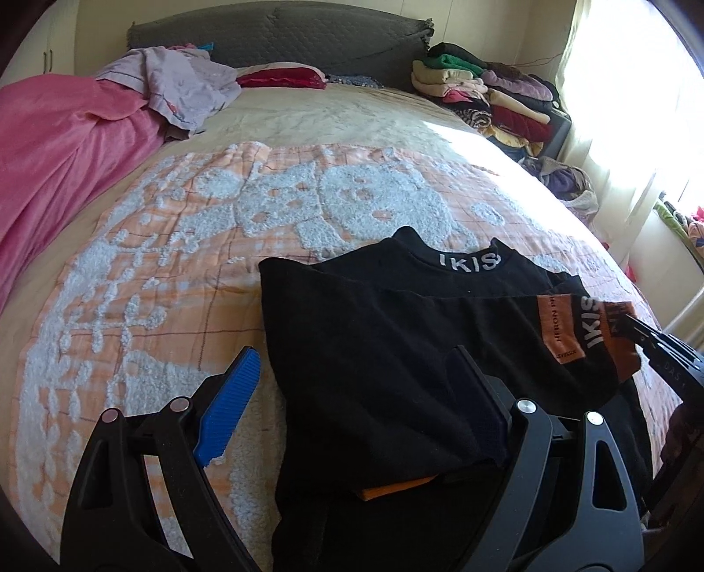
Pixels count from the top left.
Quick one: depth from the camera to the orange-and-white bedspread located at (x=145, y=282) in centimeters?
20.1
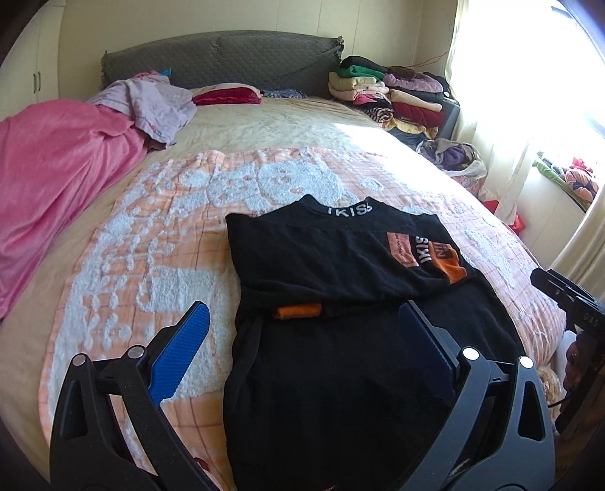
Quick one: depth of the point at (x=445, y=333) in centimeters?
7.7
